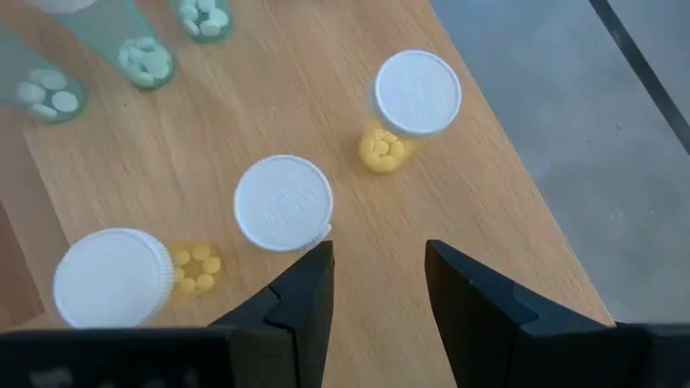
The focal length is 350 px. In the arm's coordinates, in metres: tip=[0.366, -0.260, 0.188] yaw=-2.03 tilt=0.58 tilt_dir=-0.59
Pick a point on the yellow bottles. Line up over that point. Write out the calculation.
Yellow bottles: pixel (283, 203)
Going straight down, the gripper lands at: (365, 258)
Gap right in the image ≈ -0.030 m
Gap up in the image ≈ 0.012 m
Image right, in the arm's axes = (cos(yaw), sin(yaw)) = (cos(-2.03), sin(-2.03)) = (-0.443, -0.896)
Image up, in the arm's axes = (-sin(yaw), cos(yaw)) = (0.896, -0.443)
Move = gap right * image right + gap up * image up = -0.030 * (-0.443, -0.896) + 0.012 * (0.896, -0.443) = (0.024, 0.022) m
Target = tip + move = (0.366, -0.260) + (0.024, 0.022) = (0.390, -0.238) m
Distance to move = sqrt(0.024^2 + 0.022^2) = 0.033 m
Lined up before moving (within 0.02 m)? 0.033 >= 0.02, so no
